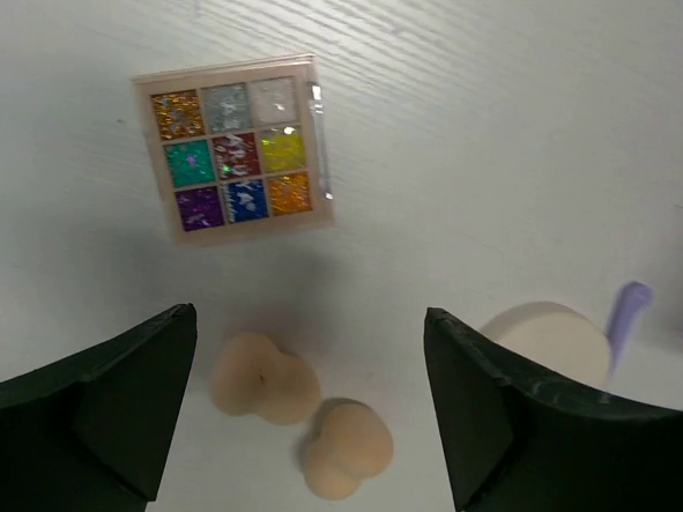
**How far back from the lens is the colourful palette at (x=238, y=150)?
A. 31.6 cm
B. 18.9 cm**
B

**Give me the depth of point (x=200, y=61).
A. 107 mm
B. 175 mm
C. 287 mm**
B

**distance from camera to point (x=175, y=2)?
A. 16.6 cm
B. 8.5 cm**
A

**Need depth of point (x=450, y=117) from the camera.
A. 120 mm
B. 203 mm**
B

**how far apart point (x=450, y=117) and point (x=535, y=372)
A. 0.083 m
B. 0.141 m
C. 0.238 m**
B

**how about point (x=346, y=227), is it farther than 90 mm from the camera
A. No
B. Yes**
B

